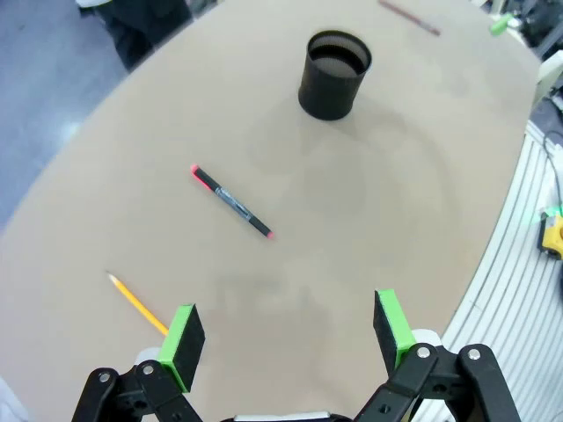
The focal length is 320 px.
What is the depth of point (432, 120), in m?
0.46
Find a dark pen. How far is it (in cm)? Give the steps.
Pixel: (200, 175)
Opposite edges: (191, 166), (272, 237)
Apparent size = √((272 - 191)² + (237 - 166)²) = 108 px
Real size ≈ 14.1 cm
Distance = focal length × real size / apparent size = 320 × 14.1 / 108 = 41.8 cm
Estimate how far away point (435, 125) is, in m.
0.45
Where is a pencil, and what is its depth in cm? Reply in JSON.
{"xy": [159, 324], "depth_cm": 35.4}
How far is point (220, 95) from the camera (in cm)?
43.9
